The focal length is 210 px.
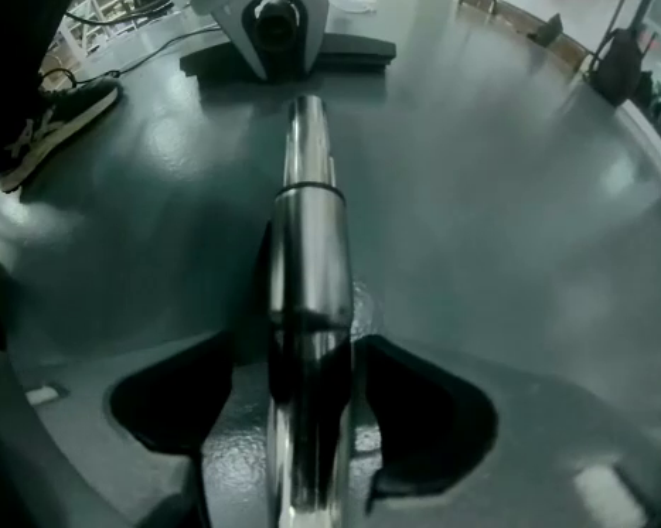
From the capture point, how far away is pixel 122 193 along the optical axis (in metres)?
0.133

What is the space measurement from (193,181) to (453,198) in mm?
204

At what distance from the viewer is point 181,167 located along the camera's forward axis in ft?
0.473

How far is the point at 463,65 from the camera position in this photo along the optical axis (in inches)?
9.37

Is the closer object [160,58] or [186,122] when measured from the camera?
[186,122]

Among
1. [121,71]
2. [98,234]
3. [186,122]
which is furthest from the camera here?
[121,71]

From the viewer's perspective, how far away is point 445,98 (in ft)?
0.640

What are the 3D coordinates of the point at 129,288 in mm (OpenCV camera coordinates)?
(-138, 23, 112)

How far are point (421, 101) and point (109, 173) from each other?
349 millimetres

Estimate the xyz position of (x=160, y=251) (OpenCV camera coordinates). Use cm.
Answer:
(-11.8, -0.5, 12.2)

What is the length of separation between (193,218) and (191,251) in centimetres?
2.6

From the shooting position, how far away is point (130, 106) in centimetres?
17.5

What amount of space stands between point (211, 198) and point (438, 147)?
0.194 metres

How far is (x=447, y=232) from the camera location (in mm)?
138

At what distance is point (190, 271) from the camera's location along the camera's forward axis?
12.1 cm

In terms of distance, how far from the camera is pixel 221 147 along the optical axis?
15.2 cm

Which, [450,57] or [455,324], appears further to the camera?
[450,57]
